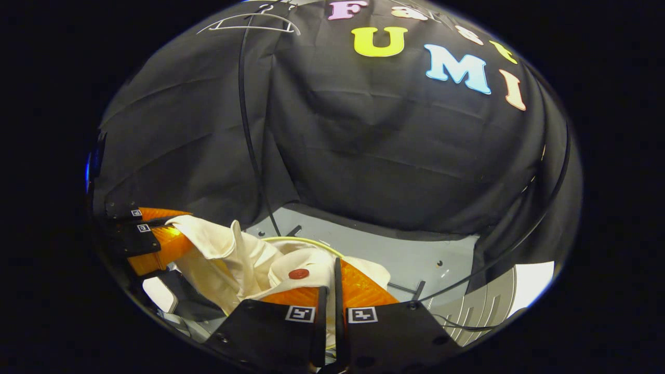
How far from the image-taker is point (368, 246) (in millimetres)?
886

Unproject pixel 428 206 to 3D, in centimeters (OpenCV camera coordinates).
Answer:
(52.7, 9.9, 81.4)

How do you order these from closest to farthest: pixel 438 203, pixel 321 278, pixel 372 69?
pixel 321 278 < pixel 372 69 < pixel 438 203

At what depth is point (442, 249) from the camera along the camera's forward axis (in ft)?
2.662

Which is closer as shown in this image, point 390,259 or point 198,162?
point 198,162

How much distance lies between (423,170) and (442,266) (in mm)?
639

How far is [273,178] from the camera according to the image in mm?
939

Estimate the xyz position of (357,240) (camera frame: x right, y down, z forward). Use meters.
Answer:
(0.136, 0.326, 0.921)

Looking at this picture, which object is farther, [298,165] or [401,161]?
[298,165]

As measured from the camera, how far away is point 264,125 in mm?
798

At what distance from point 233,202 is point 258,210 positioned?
0.621ft

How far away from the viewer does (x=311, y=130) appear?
787mm

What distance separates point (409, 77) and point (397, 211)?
809 mm

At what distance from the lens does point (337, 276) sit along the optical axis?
0.363ft

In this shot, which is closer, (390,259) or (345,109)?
(345,109)

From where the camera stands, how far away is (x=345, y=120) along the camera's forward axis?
2.370 ft

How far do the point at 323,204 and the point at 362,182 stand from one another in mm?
300

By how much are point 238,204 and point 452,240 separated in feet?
4.617

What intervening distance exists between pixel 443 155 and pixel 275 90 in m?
0.941

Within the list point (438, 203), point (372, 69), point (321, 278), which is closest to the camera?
point (321, 278)

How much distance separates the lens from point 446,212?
79.4 centimetres

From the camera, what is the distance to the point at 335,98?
677 millimetres

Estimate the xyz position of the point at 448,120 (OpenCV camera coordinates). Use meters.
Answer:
(0.526, -0.368, 0.569)
